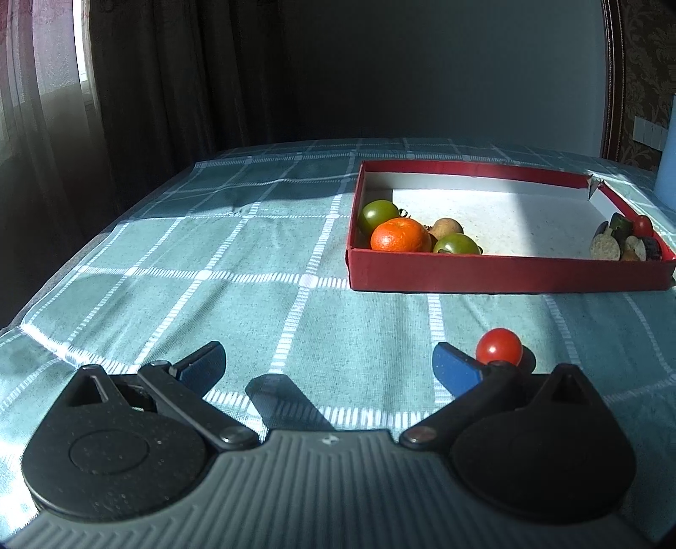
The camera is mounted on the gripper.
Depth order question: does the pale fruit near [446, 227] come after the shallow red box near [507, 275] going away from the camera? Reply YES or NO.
YES.
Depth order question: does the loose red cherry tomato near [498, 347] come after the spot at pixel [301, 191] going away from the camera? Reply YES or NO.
NO.
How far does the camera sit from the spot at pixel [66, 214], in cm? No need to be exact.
About 53 cm.
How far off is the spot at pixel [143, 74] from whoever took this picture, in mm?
Its depth is about 607 mm.
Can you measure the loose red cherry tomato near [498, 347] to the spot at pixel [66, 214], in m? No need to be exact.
Estimated: 0.81 m.
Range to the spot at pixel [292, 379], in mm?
It's about 160 mm away.
